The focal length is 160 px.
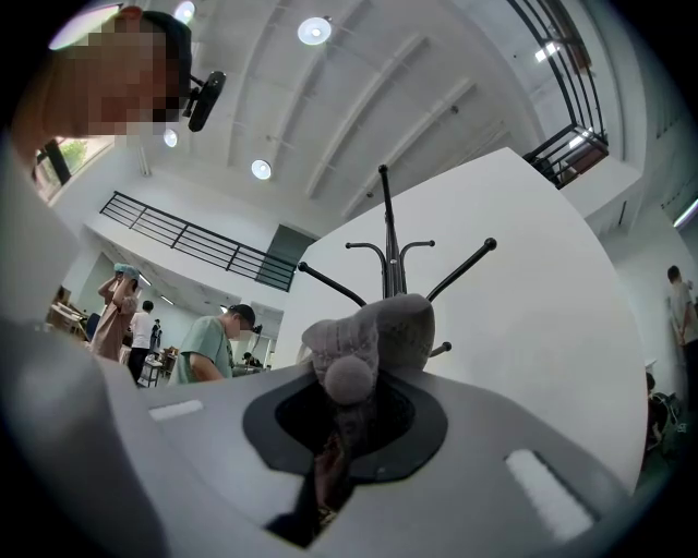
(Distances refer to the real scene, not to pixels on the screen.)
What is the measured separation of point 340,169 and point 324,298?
15.387ft

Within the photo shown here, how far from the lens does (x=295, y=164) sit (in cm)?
436.1

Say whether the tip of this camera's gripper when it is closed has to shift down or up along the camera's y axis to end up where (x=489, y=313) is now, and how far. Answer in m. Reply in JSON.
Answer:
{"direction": "down", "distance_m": 0.042}

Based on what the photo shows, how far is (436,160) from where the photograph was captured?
3.862 m

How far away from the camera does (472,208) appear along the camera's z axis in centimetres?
50.3

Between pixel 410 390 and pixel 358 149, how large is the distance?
5.386m

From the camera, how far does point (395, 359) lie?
0.102 metres

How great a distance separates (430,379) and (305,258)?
346.6cm

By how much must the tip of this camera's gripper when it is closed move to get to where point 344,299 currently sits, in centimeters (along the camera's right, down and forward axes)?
(-4.3, 10.9, 108.1)

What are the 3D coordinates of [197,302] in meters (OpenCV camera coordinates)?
(-4.752, 0.793, 3.997)

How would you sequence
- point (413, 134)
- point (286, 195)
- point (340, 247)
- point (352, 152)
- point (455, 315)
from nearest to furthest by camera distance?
point (455, 315) → point (340, 247) → point (413, 134) → point (352, 152) → point (286, 195)

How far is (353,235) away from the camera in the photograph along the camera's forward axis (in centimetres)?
146.7

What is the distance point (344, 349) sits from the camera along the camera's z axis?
0.079 meters

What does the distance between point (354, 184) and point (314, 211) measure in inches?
70.87

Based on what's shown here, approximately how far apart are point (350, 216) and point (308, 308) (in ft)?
16.665

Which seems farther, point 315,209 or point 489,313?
point 315,209

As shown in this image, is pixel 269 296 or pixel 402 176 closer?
pixel 269 296

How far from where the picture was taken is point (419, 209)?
78.8 centimetres

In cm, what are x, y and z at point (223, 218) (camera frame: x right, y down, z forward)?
(-362.9, -166.1, 384.0)

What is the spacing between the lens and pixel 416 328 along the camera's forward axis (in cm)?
10.2

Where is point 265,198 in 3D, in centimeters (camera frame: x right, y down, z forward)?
(-290.2, -265.8, 492.8)

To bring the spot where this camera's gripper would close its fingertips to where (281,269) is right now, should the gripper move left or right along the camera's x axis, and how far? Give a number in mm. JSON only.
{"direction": "left", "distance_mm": 1838}

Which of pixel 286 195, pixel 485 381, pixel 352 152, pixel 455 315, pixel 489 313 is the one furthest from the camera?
pixel 286 195

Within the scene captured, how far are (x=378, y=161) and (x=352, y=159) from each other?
30.61 inches

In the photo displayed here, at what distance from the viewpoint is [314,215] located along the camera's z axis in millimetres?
5770

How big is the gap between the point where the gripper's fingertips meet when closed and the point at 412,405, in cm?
5.9
